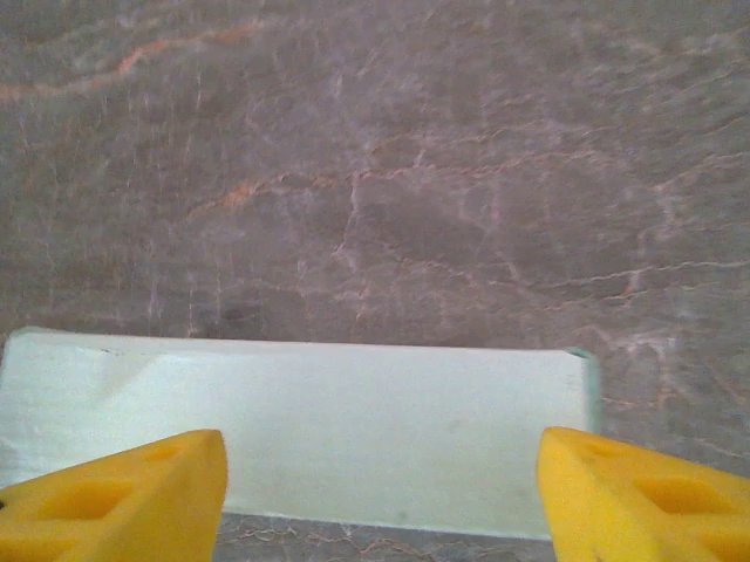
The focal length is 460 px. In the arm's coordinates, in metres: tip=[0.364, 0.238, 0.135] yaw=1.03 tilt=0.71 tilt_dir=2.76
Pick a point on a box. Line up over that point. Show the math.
Box: at (352, 423)
Where the gripper would land: (387, 444)
Offset right in the picture ≈ -0.008 m
Offset up in the picture ≈ 0.004 m
Picture right, in the arm's axes = (cos(yaw), sin(yaw)) = (cos(1.03), sin(1.03)) = (0.515, 0.857)
Picture up, in the arm's axes = (-sin(yaw), cos(yaw)) = (-0.857, 0.515)
Move = offset right × picture right + offset up × picture up = -0.008 × (0.515, 0.857) + 0.004 × (-0.857, 0.515) = (-0.008, -0.005) m
New position = tip + move = (0.364, 0.238) + (-0.008, -0.005) = (0.356, 0.233) m
Distance to move = √((-0.008)² + (-0.005)²) = 0.009 m
Lined up before the move (within 0.02 m)? 0.009 < 0.02, so yes
